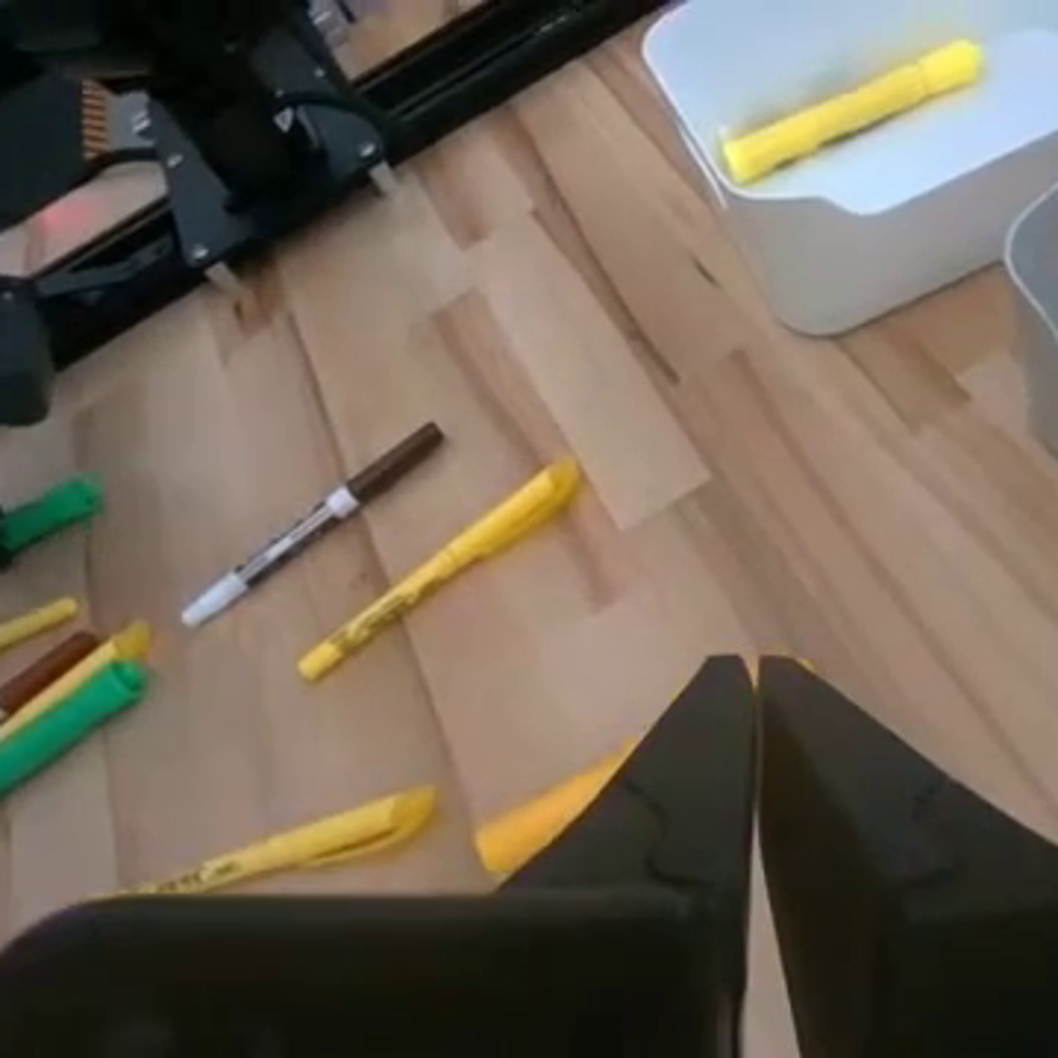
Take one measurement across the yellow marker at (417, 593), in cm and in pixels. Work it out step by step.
Actual span ≈ 13.4 cm
Opposite edges: (308, 678), (578, 470)
Span in the image = √((578 - 308)² + (678 - 470)²) = 341 px
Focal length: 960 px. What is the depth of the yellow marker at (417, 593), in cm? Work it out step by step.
Depth = focal length × actual span / span in the image = 960 × 13.4 / 341 = 37.7 cm
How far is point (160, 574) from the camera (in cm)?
43.3
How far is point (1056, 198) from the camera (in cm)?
28.7
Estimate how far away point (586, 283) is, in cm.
44.7
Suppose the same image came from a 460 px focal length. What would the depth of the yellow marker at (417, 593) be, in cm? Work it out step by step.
Depth = focal length × actual span / span in the image = 460 × 13.4 / 341 = 18.1 cm
